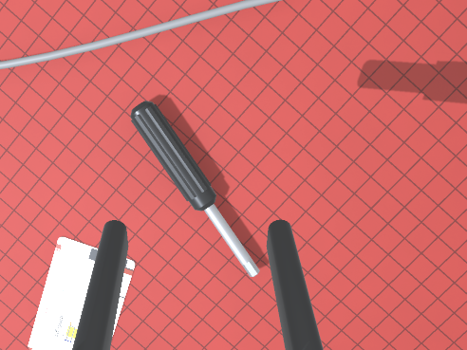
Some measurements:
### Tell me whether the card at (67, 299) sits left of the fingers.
Yes

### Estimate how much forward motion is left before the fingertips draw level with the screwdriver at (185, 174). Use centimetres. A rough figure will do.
13

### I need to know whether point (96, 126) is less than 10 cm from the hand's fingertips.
No

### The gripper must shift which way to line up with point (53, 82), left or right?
left

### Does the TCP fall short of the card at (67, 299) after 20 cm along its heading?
No

